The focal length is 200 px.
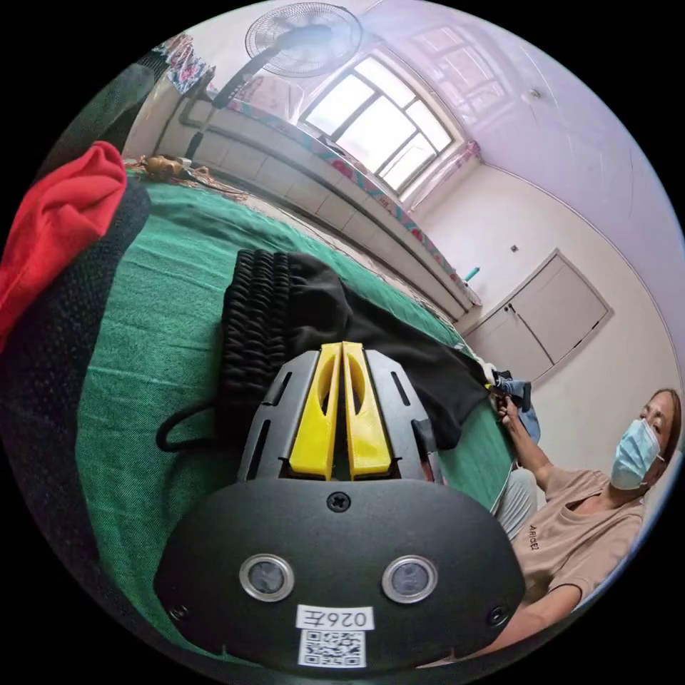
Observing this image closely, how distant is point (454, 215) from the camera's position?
2972 mm

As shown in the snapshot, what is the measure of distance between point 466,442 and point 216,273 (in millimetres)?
633

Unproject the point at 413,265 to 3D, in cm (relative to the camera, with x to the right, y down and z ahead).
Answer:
(69.0, -83.6, 185.4)

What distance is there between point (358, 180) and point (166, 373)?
1554mm

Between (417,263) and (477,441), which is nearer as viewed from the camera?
(477,441)

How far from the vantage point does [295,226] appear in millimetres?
589

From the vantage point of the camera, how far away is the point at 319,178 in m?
1.043

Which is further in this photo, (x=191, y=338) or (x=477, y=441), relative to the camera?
(x=477, y=441)

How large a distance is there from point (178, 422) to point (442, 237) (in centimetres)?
418.7

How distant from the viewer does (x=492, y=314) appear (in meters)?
2.463

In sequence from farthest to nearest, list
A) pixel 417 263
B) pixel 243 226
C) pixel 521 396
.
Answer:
pixel 417 263
pixel 521 396
pixel 243 226

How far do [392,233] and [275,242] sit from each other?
145.0 cm

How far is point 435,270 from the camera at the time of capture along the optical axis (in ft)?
6.419

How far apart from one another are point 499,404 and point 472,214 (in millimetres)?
3640

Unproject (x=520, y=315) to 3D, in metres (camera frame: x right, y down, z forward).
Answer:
(2.451, -0.475, 2.143)

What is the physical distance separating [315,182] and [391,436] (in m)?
1.522

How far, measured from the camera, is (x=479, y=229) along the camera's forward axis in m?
2.623

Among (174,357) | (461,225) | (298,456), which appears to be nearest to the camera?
(298,456)

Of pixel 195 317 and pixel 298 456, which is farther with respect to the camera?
pixel 195 317

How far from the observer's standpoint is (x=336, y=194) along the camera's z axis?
1.161 m

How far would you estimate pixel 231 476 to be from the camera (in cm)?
12.8

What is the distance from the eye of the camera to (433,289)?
220.2 cm

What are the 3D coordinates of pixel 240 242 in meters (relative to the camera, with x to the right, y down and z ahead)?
(-0.209, -0.215, 0.339)
